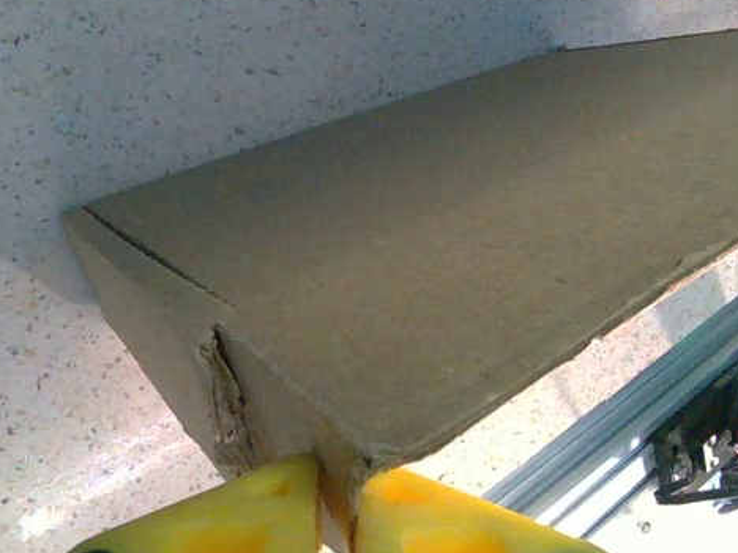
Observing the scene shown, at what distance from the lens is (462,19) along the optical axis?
322 mm

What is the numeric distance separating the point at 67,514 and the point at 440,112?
0.23 m

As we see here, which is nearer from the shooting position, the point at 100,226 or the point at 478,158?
the point at 478,158

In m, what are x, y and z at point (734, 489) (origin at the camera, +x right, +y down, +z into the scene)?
(0.282, 0.165, 0.494)

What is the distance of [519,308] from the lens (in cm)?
10.5

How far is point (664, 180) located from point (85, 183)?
20.3 cm

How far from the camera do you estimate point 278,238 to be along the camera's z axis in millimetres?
151

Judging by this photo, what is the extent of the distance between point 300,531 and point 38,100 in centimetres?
21.6

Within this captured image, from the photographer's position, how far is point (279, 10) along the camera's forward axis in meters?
0.27

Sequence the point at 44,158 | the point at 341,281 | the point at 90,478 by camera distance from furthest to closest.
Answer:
the point at 90,478 > the point at 44,158 > the point at 341,281

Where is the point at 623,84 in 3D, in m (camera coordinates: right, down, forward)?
(0.094, -0.071, 0.230)

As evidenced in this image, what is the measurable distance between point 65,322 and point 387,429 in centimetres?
20.0

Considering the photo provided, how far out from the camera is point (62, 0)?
221 millimetres

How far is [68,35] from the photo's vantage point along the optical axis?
22.4cm

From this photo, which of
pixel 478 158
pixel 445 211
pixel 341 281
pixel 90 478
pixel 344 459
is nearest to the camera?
pixel 344 459

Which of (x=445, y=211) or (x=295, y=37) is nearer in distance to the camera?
(x=445, y=211)

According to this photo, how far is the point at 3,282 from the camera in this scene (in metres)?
0.23

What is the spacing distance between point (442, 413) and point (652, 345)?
0.42m

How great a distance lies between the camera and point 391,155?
0.20m

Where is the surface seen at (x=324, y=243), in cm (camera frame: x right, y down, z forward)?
(-1.1, -0.8, 14.3)

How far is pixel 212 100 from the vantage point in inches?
10.15

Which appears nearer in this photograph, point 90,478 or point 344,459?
point 344,459

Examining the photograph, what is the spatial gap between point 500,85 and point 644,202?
163mm
